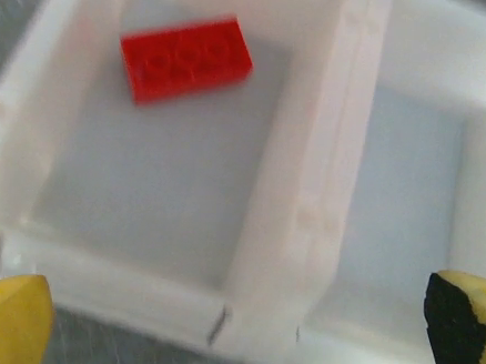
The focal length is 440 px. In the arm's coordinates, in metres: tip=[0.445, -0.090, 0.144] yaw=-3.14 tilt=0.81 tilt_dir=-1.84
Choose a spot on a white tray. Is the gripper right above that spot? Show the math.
White tray: pixel (230, 222)
Going straight down, the gripper lands at: (179, 289)
Gap right in the picture: about 0.032 m
Gap up in the picture: about 0.032 m
Picture right, in the arm's axes = (cos(yaw), sin(yaw)) = (cos(-3.14), sin(-3.14)) = (-1.000, -0.002)
Picture up, in the arm's axes = (-sin(yaw), cos(yaw)) = (0.002, -1.000)
Move = gap right * picture right + gap up * picture up = 0.032 * (-1.000, -0.002) + 0.032 * (0.002, -1.000) = (-0.032, -0.032) m
New position = tip + move = (0.445, -0.090) + (-0.032, -0.032) = (0.413, -0.122) m
Length of the move = sqrt((-0.032)^2 + (-0.032)^2) = 0.045 m
Lined up (within 0.02 m)? 0.045 >= 0.02, so no
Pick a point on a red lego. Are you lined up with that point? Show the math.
Red lego: pixel (173, 61)
Going straight down, the gripper lands at: (179, 289)
Gap right in the picture: about -0.003 m
Gap up in the picture: about 0.110 m
Picture right, in the arm's axes = (cos(yaw), sin(yaw)) = (cos(-3.14), sin(-3.14)) = (-1.000, -0.002)
Picture up, in the arm's axes = (-sin(yaw), cos(yaw)) = (0.002, -1.000)
Move = gap right * picture right + gap up * picture up = -0.003 * (-1.000, -0.002) + 0.110 * (0.002, -1.000) = (0.003, -0.110) m
New position = tip + move = (0.445, -0.090) + (0.003, -0.110) = (0.448, -0.200) m
Length of the move = sqrt(0.003^2 + (-0.110)^2) = 0.110 m
Lined up (within 0.02 m)? 0.110 >= 0.02, so no
